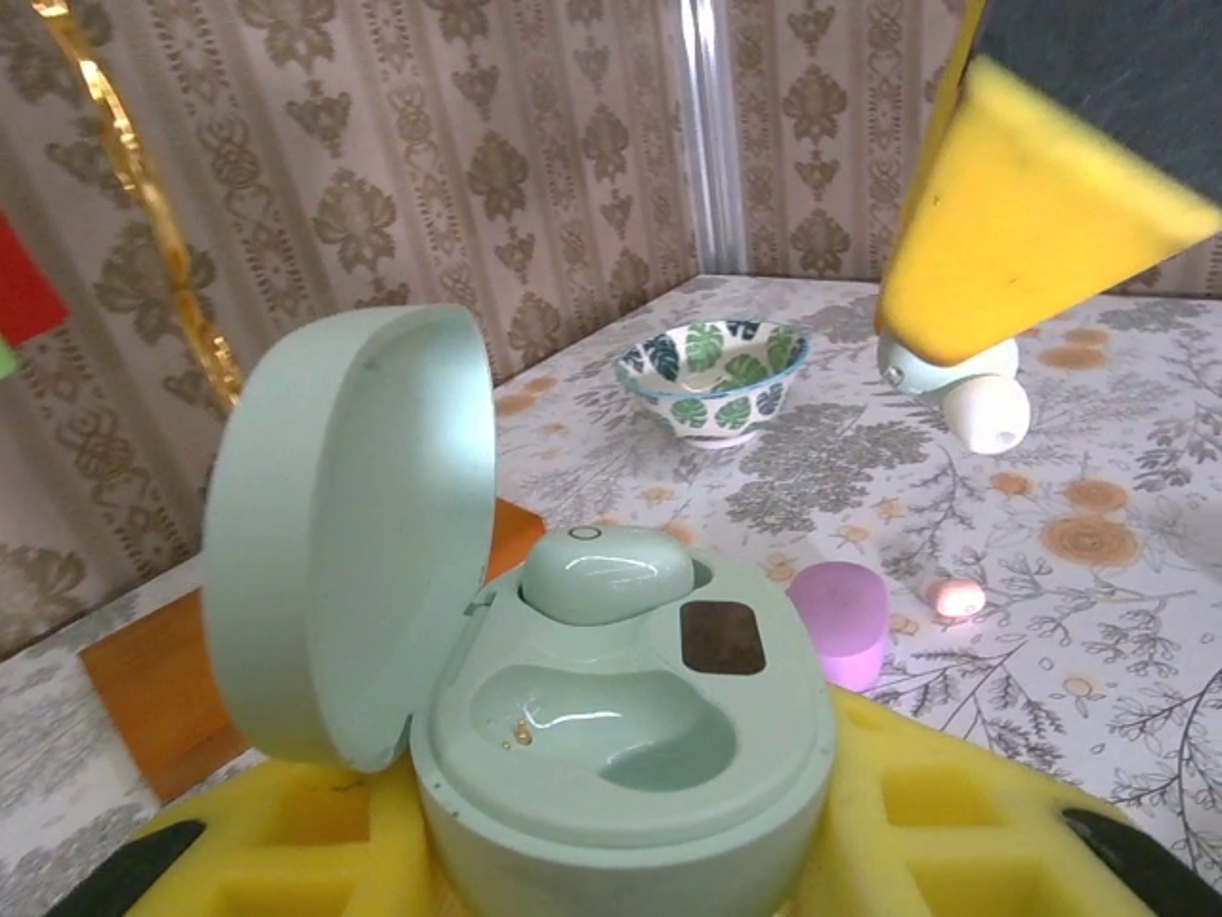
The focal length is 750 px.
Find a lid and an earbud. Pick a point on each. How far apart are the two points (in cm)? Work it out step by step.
Lid: pixel (350, 514), depth ≈ 6.6 cm
Earbud: pixel (587, 574), depth ≈ 8.8 cm
Offset across the image ≈ 2.2 cm
Depth offset = 8.8 - 6.6 = 2.2 cm
Distance = √(offset across the image² + depth offset²) = √(2.2² + 2.2²) = 3.1 cm
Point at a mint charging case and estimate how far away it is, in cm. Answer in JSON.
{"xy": [634, 765], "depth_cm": 6.7}
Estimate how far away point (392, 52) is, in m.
0.530
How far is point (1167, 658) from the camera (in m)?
0.279
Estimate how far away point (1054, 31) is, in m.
0.085
